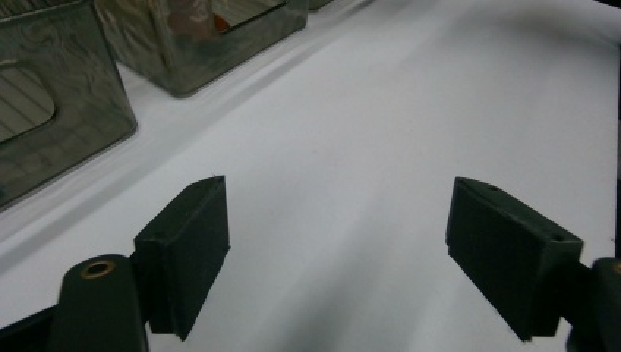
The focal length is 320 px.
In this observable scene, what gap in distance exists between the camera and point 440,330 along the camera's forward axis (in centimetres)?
14.1

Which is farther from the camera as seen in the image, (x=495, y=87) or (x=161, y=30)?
(x=495, y=87)

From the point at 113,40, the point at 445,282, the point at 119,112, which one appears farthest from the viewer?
the point at 113,40

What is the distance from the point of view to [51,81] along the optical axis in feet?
0.464

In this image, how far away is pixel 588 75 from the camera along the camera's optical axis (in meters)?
0.294

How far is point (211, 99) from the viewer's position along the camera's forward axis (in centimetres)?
21.9

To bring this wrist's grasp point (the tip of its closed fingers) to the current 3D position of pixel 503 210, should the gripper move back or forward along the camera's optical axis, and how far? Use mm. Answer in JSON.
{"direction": "back", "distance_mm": 40}

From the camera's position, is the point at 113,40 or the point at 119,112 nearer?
the point at 119,112

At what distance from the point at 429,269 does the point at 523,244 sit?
3.85 inches

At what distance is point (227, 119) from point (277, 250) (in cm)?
9.8

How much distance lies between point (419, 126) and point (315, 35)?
131mm

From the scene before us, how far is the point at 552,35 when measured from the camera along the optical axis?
338 millimetres

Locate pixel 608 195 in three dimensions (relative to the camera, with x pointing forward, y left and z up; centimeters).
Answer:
(20.4, -19.2, -1.3)

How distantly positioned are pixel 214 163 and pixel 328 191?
68mm

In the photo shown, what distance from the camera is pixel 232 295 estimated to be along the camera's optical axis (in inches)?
5.52

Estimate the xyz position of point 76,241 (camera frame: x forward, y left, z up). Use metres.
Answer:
(0.148, 0.110, -0.031)

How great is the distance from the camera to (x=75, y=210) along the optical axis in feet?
0.516

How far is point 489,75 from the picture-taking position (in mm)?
277

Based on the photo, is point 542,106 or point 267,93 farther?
point 542,106

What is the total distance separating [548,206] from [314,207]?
14.5 centimetres

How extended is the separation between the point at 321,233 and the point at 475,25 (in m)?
0.304

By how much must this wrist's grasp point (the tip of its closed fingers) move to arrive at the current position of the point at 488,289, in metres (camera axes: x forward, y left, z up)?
(-0.034, -0.035, -0.021)

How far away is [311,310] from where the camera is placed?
14.0cm

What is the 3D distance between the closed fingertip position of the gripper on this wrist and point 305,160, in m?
0.083

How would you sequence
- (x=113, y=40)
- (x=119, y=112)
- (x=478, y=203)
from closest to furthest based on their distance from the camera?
(x=478, y=203), (x=119, y=112), (x=113, y=40)

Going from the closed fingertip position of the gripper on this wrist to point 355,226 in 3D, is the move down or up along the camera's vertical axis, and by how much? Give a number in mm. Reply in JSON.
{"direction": "down", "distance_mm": 19}

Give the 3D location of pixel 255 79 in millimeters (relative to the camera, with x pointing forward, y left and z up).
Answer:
(237, 41, 72)
